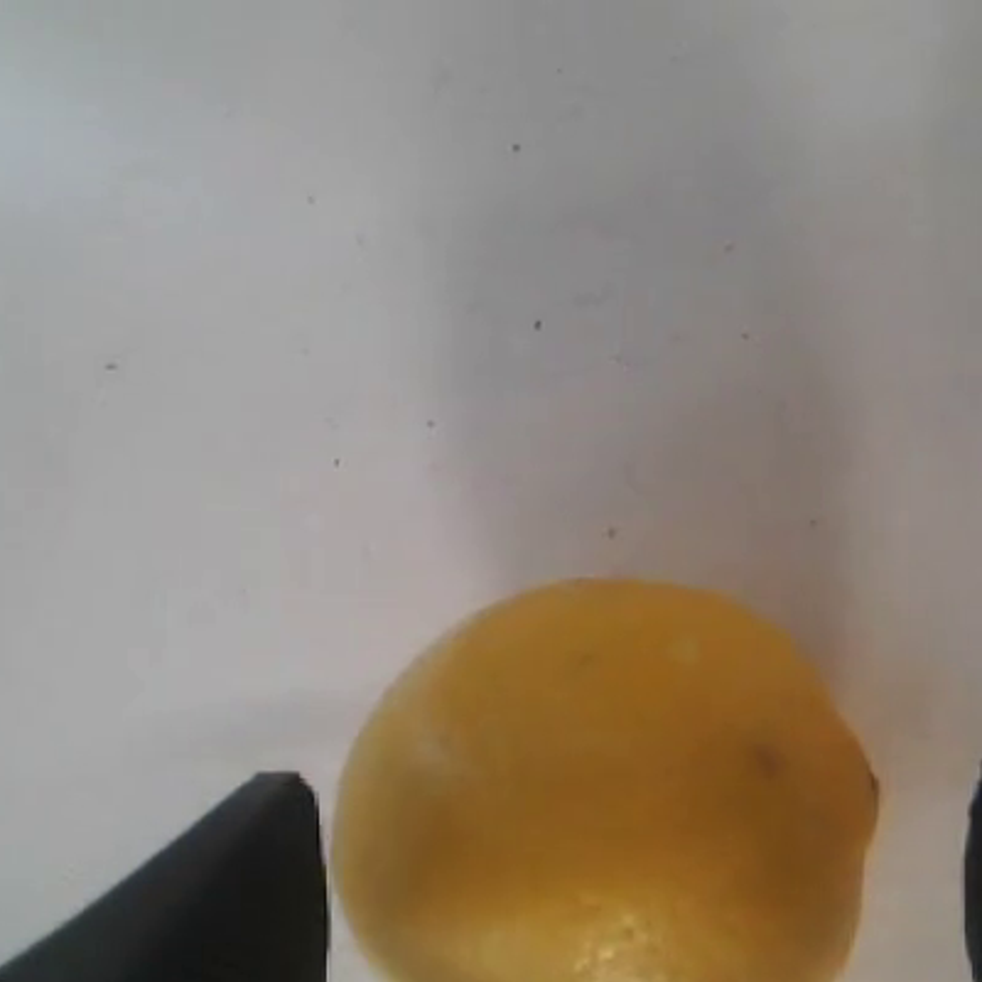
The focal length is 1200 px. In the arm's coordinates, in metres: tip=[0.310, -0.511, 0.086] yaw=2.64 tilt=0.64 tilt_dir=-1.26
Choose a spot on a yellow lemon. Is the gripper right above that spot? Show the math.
Yellow lemon: pixel (607, 838)
Going straight down, the gripper lands at: (646, 857)
Error right in the picture ≈ 0.000 m
Error up in the picture ≈ 0.002 m
Picture right, in the arm's axes = (cos(yaw), sin(yaw)) = (cos(2.64), sin(2.64)) = (-0.877, 0.481)
Picture up, in the arm's axes = (-sin(yaw), cos(yaw)) = (-0.481, -0.877)
Move = error right × picture right + error up × picture up = 0.000 × (-0.877, 0.481) + 0.002 × (-0.481, -0.877) = (-0.001, -0.002) m
Goal = tip + move = (0.310, -0.511) + (-0.001, -0.002) = (0.309, -0.513) m
Distance to move = √((-0.001)² + (-0.002)²) = 0.002 m
Lined up (within 0.02 m)? 0.002 < 0.02, so yes
